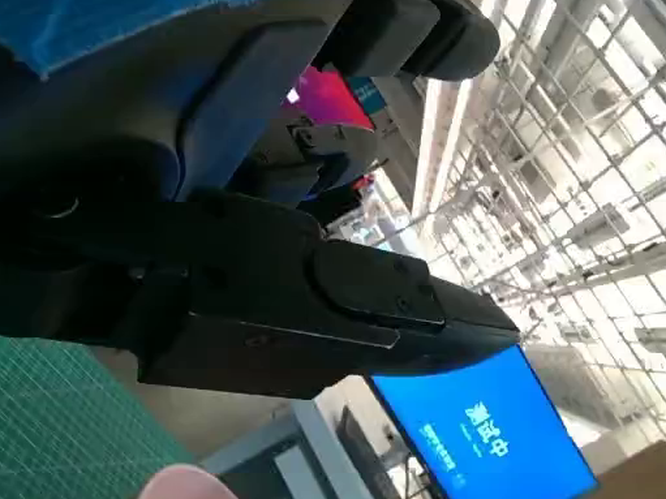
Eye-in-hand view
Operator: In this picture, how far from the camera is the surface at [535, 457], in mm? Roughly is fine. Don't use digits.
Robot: One thousand one hundred thirty-six millimetres
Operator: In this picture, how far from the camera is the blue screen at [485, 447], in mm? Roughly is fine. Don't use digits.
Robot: One thousand one hundred thirty-two millimetres
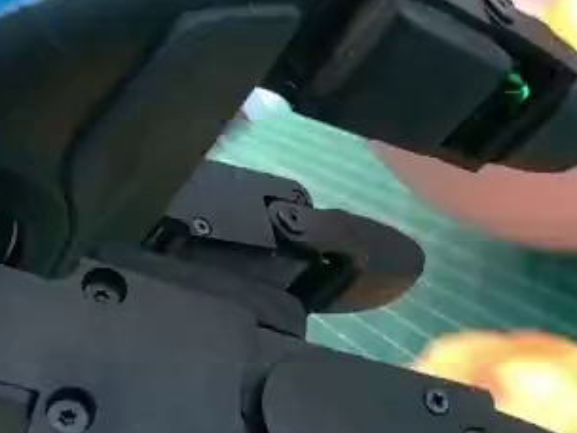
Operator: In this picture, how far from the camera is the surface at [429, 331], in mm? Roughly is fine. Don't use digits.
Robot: Two hundred sixty-eight millimetres
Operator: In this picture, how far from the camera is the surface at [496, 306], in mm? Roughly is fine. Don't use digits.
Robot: Two hundred sixty-three millimetres
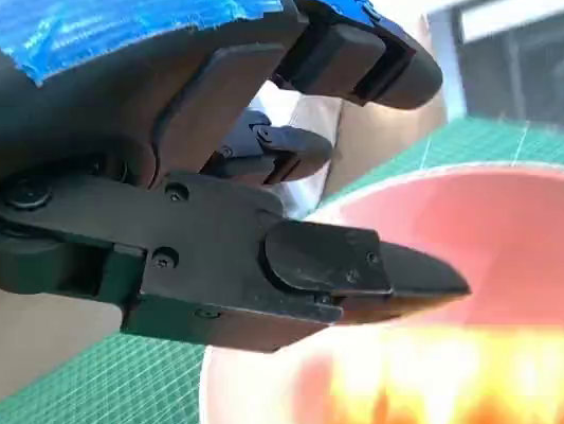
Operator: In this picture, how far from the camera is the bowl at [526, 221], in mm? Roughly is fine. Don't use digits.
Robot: Two hundred thirteen millimetres
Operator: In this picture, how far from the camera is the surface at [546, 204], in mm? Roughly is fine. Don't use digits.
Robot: Two hundred one millimetres
